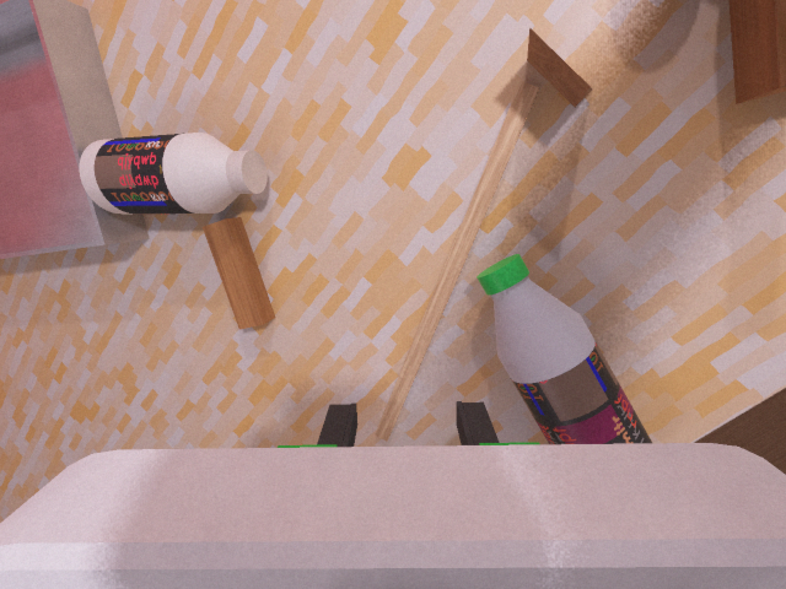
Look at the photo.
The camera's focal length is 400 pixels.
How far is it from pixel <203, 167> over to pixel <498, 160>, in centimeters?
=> 20.0
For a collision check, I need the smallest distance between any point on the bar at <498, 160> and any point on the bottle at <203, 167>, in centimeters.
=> 14.6
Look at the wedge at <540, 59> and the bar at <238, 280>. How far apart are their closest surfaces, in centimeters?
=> 24.1
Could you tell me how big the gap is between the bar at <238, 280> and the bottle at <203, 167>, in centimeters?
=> 0.7
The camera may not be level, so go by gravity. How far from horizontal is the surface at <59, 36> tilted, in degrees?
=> 90
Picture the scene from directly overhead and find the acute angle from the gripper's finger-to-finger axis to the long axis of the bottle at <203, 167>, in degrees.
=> 0
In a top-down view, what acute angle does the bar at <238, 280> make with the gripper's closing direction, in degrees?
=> 75
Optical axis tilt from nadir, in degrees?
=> 22
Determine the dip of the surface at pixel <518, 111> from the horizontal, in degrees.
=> 0
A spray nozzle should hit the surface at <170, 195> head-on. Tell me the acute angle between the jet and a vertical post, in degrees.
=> 32
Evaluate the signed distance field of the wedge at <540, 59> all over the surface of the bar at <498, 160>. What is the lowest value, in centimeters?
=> 0.6
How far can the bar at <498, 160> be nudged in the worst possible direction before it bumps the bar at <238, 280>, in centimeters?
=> 12.0
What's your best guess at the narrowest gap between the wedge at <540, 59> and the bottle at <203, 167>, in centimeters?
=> 18.9
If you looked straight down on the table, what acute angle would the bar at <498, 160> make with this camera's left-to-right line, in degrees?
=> 70
